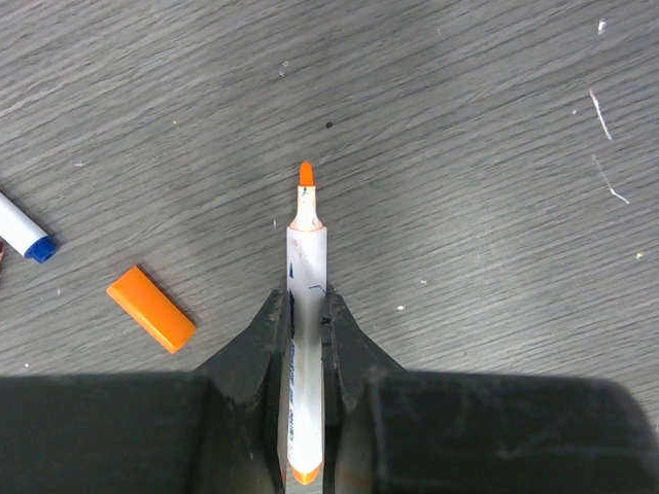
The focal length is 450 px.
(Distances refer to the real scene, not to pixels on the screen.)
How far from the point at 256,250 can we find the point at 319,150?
0.038 meters

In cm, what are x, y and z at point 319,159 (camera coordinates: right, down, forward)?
(-0.3, -2.8, 14.0)

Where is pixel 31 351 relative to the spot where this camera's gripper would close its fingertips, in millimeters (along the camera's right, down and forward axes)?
(-99, 19, 6)

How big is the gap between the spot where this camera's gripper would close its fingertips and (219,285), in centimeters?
2.9

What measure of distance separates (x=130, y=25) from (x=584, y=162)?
14.4 centimetres

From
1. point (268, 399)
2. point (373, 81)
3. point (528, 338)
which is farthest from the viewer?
point (528, 338)

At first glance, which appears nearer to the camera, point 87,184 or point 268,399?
point 268,399

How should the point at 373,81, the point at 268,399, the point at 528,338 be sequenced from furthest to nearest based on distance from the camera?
the point at 528,338, the point at 373,81, the point at 268,399

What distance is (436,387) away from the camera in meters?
0.034

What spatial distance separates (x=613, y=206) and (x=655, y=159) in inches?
0.71

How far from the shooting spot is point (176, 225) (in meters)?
0.144

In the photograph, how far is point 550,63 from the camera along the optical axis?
0.439 ft

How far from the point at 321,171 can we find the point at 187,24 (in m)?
0.059

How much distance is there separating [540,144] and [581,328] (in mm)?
65

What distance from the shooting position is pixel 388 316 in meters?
0.153

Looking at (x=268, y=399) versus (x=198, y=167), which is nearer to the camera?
(x=268, y=399)

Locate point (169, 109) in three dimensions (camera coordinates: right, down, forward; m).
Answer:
(-0.050, -0.043, 0.135)

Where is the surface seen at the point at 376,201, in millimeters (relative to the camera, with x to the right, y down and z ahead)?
(15, -15, 143)

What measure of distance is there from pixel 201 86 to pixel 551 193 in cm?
11.4

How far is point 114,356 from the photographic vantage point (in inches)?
6.13

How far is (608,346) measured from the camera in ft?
0.512

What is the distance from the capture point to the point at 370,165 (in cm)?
14.0

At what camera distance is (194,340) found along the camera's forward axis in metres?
0.154

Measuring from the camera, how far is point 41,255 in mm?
139

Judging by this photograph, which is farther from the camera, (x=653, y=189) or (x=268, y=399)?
(x=653, y=189)

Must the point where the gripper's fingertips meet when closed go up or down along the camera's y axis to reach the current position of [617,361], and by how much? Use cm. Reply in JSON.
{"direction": "down", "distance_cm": 2.1}

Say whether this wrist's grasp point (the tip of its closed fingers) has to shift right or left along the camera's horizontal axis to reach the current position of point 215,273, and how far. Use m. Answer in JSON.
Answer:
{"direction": "left", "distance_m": 0.030}
